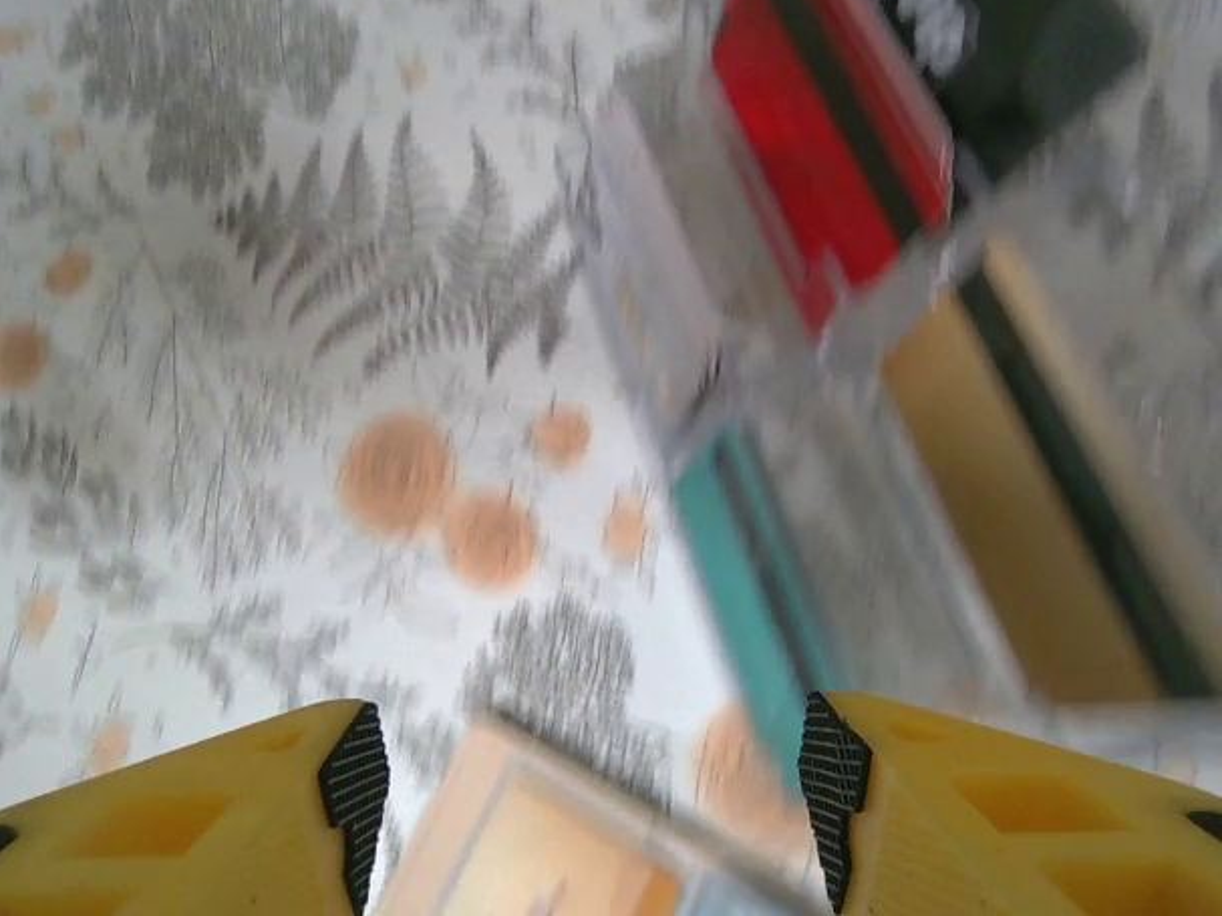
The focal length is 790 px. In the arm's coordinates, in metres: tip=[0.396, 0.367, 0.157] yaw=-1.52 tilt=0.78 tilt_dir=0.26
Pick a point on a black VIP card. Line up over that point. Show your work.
Black VIP card: pixel (1017, 35)
Going straight down, the gripper lands at: (691, 709)
Gap right in the picture ≈ 0.077 m
Gap up in the picture ≈ 0.119 m
Picture right, in the arm's axes = (cos(yaw), sin(yaw)) = (cos(-1.52), sin(-1.52)) = (0.051, -0.999)
Picture up, in the arm's axes = (-sin(yaw), cos(yaw)) = (0.999, 0.051)
Move = gap right * picture right + gap up * picture up = 0.077 * (0.051, -0.999) + 0.119 * (0.999, 0.051) = (0.123, -0.071) m
Goal = tip + move = (0.396, 0.367) + (0.123, -0.071) = (0.519, 0.296) m
Distance to move = sqrt(0.123^2 + (-0.071)^2) = 0.142 m
Lined up already (within 0.02 m)? 0.142 >= 0.02, so no
